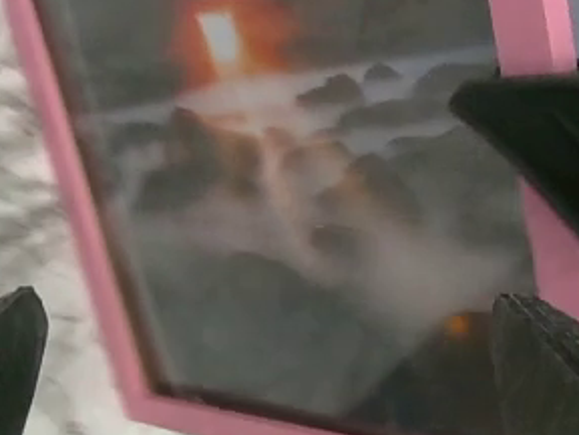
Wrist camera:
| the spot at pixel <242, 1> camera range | 35.9 cm |
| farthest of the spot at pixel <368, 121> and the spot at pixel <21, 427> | The spot at pixel <368, 121> |
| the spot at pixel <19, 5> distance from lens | 46.6 cm |
